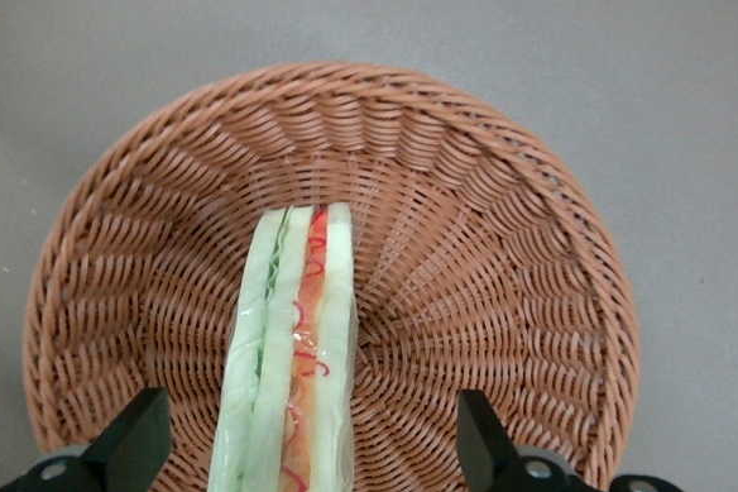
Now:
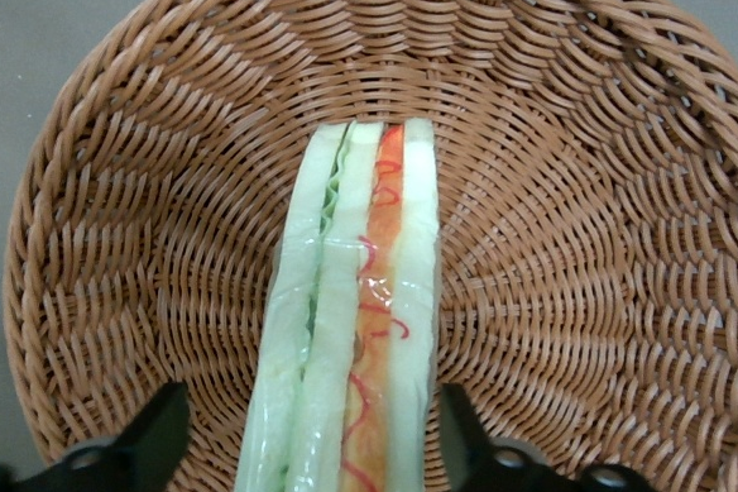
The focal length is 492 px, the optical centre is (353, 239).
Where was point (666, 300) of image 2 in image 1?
[546, 326]
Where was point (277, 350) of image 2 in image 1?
[234, 391]
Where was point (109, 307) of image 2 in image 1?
[107, 363]
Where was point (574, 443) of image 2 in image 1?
hidden
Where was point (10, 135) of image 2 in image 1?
[19, 228]
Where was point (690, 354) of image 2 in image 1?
[565, 368]
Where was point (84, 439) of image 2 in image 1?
hidden
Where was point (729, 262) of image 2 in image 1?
[579, 297]
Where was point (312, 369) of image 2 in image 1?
[260, 403]
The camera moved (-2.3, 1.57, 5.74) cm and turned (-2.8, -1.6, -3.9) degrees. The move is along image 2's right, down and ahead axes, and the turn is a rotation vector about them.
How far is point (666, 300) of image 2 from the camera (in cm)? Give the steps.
In image 1: (546, 326)
Lens distortion: small
Corrected for the turn = (546, 326) rotated by (2.8, 1.6, 3.9) degrees = (555, 316)
Shift in x = 555 - 666 = -111 px
Pixels from centre = 555 - 353 = 202 px
Depth = (focal length * move right - pixels from centre * move ahead) / shift = (492 * (-2.3) - 202 * 5.74) / (-111) = (-1131.6 - 1159.48) / (-111) = -2291.08 / (-111) = 20.6 cm
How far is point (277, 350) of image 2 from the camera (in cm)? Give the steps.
In image 1: (234, 391)
Lens distortion: small
Corrected for the turn = (234, 391) rotated by (2.8, 1.6, 3.9) degrees = (241, 356)
Shift in x = 241 - 277 = -36 px
Pixels from centre = 241 - 353 = -112 px
Depth = (focal length * move right - pixels from centre * move ahead) / shift = (492 * (-2.3) - (-112) * 5.74) / (-36) = (-1131.6 - (-642.88)) / (-36) = -488.72 / (-36) = 13.6 cm
